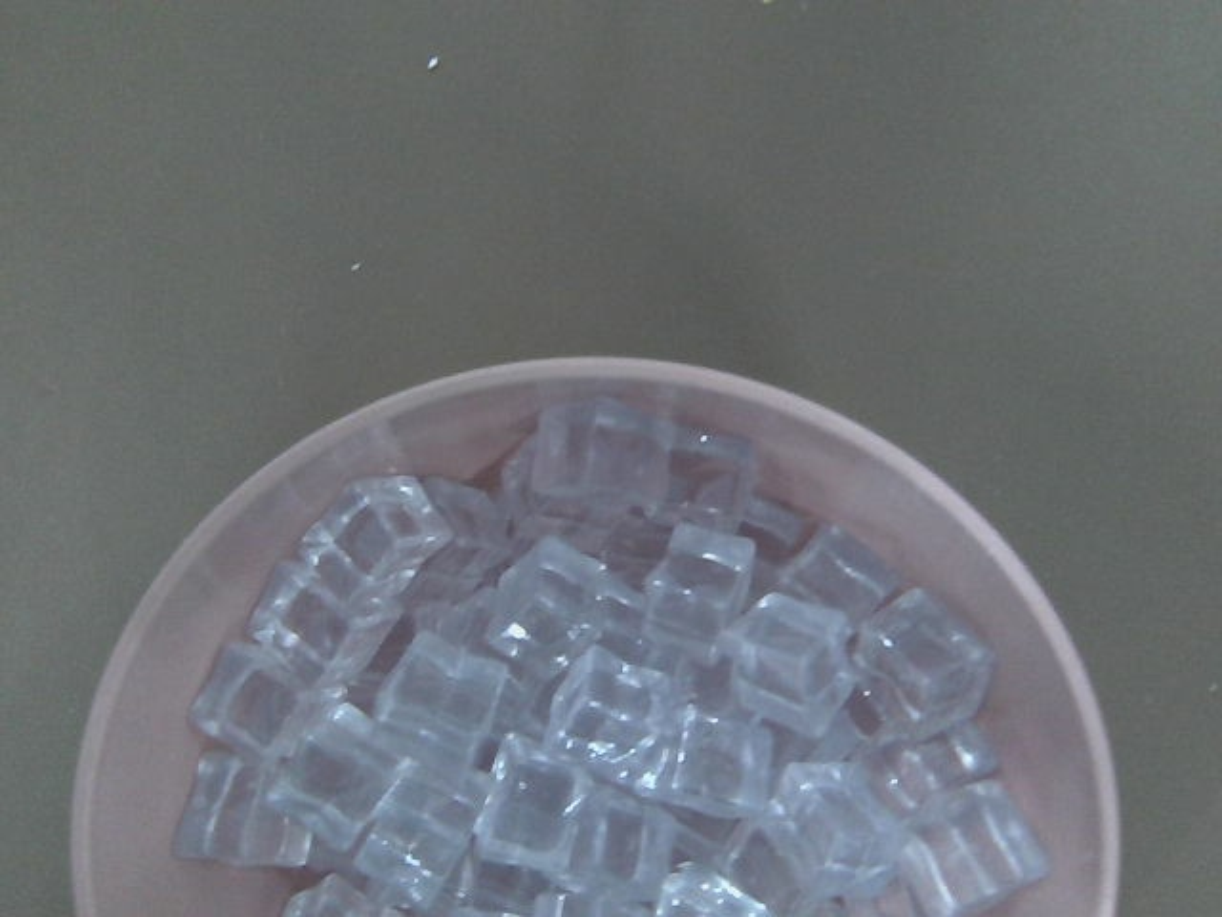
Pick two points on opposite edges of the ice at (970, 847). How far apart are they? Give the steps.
Actual size ≈ 3.2 cm
Endpoints: (908, 883), (1022, 818)
Apparent size = √((1022 - 908)² + (883 - 818)²) = 131 px
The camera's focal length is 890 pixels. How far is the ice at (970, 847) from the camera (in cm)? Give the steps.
Distance = focal length × actual size / apparent size = 890 × 3.2 / 131 = 21.7 cm
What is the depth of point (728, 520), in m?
0.22
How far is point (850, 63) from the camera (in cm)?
25.2
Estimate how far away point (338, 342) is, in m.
0.26
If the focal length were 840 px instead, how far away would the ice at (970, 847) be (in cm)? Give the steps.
Distance = focal length × actual size / apparent size = 840 × 3.2 / 131 = 20.5 cm
